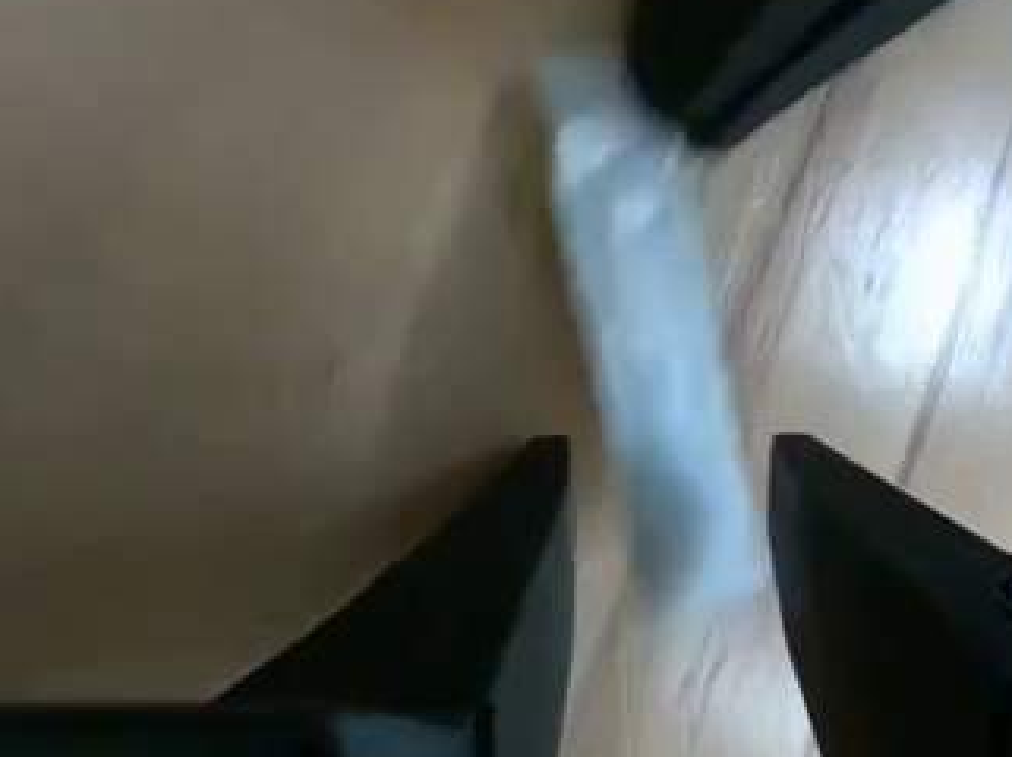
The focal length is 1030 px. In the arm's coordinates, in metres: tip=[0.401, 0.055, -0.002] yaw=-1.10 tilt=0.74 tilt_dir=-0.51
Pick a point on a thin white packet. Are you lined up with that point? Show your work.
Thin white packet: at (625, 197)
Where the gripper would land if it went straight down: (630, 482)
Gap right in the image ≈ -0.002 m
Gap up in the image ≈ 0.032 m
Image right, in the arm's axes = (cos(yaw), sin(yaw)) = (cos(-1.10), sin(-1.10)) = (0.454, -0.891)
Image up, in the arm's axes = (-sin(yaw), cos(yaw)) = (0.891, 0.454)
Move = gap right × image right + gap up × image up = -0.002 × (0.454, -0.891) + 0.032 × (0.891, 0.454) = (0.028, 0.016) m
Goal = tip + move = (0.401, 0.055) + (0.028, 0.016) = (0.429, 0.071) m
Distance to move = √(0.028² + 0.016²) = 0.032 m
Lined up (within 0.02 m)? 0.032 ≥ 0.02, so no
